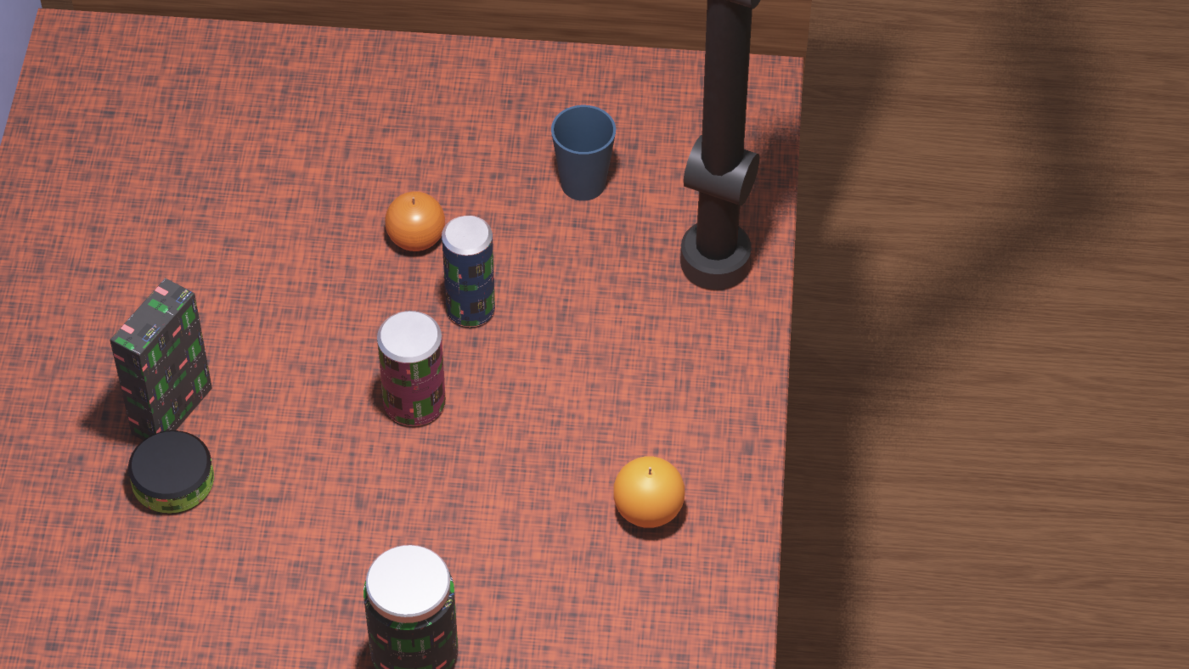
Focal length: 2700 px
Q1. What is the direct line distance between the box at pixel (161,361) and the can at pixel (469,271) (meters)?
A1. ~0.34 meters

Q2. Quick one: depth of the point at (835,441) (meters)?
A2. ~3.78 meters

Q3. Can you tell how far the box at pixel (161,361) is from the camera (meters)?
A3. ~2.74 meters

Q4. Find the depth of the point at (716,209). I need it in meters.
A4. ~2.86 meters

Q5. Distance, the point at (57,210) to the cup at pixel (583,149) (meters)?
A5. ~0.59 meters

